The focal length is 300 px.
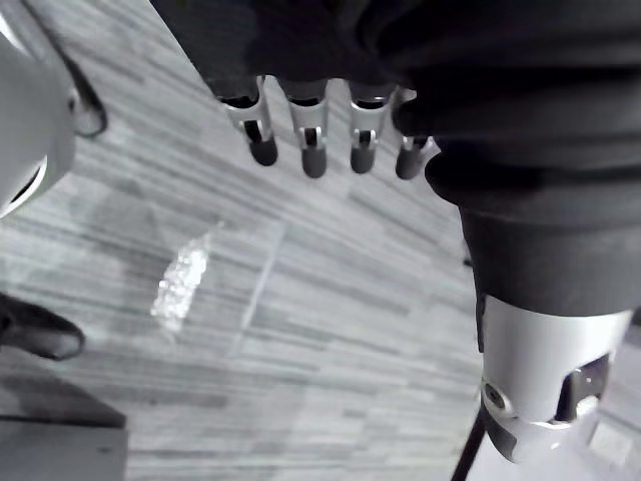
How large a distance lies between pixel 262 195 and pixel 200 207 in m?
0.125

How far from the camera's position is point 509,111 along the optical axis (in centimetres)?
5.6

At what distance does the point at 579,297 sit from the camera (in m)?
0.070

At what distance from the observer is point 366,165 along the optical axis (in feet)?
0.634

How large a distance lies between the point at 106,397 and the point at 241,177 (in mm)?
478

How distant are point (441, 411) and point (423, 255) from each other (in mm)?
590

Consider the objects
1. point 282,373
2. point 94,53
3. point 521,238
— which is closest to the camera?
point 521,238

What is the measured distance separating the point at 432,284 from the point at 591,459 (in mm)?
662

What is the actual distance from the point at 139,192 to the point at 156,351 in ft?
0.984

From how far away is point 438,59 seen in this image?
0.063m

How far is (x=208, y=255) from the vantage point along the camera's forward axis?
23.73 inches

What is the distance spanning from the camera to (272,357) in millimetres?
709

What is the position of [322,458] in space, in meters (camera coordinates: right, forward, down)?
(-0.022, 0.832, 0.578)

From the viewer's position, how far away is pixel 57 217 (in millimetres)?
482

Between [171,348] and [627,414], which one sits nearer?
[171,348]

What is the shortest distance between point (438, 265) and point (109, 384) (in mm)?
863

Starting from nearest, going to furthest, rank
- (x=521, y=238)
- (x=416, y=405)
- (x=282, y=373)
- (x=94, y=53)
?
(x=521, y=238), (x=94, y=53), (x=282, y=373), (x=416, y=405)

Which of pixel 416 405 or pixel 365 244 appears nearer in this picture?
pixel 365 244

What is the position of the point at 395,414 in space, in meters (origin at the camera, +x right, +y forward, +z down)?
(0.204, 0.951, 0.522)

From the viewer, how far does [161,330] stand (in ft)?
1.913

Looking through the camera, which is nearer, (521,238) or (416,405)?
(521,238)

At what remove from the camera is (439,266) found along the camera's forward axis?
951 mm

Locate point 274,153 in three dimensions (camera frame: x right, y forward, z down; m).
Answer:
(-0.031, 0.169, -0.052)
